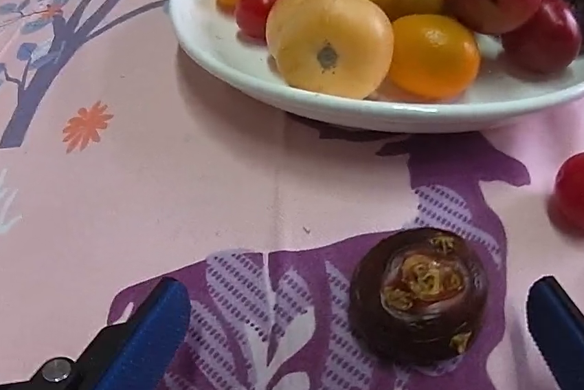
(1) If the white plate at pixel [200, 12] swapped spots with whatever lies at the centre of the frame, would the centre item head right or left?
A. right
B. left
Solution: B.
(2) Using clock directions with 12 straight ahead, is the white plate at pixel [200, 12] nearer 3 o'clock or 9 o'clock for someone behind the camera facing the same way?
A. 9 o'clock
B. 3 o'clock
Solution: A.
